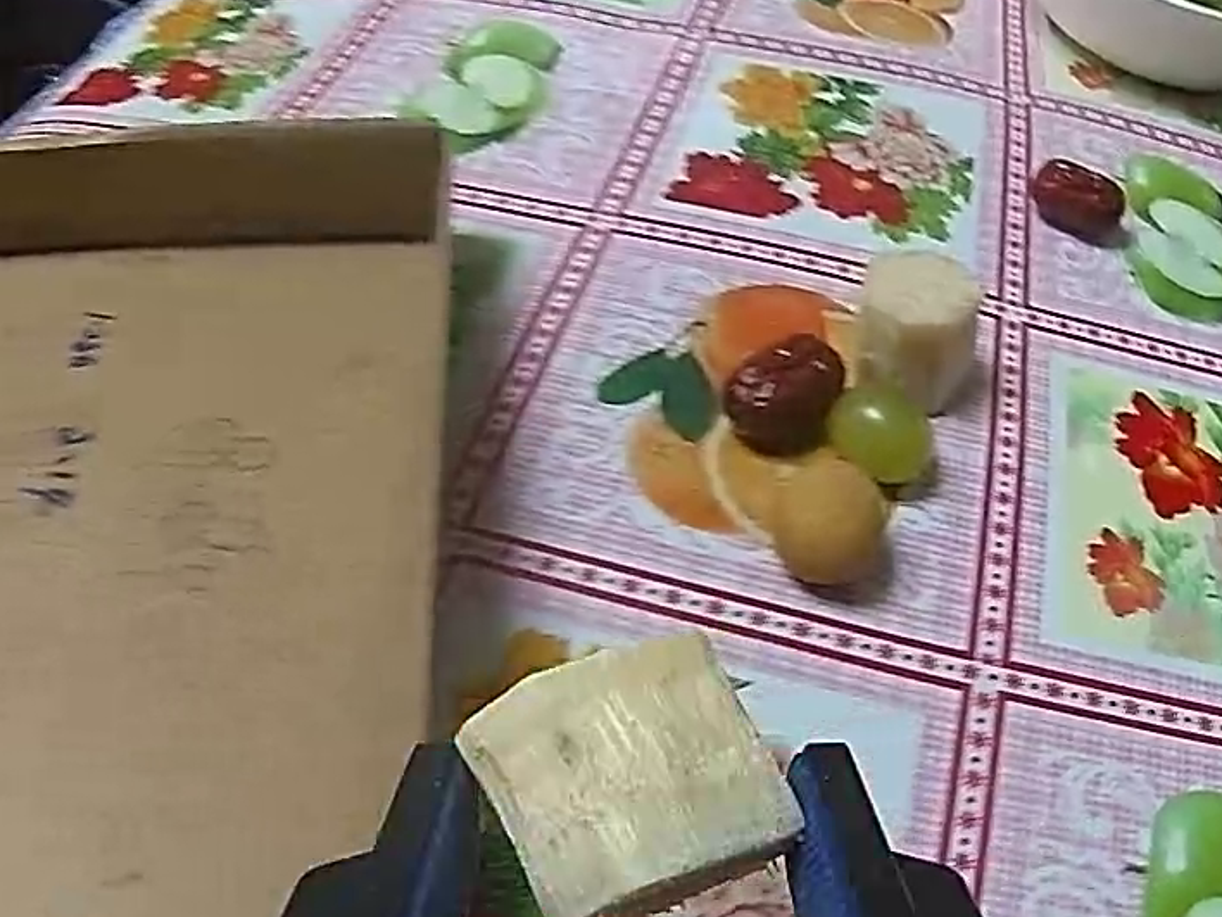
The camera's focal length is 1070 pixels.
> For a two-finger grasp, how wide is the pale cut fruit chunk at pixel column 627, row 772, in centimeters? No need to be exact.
About 3 centimeters.
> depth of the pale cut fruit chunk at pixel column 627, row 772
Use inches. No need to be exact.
I'd estimate 4 inches.
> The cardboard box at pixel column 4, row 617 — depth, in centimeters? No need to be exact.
Close to 21 centimeters.
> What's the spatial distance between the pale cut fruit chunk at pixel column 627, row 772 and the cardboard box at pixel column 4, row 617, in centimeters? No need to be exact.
roughly 17 centimeters
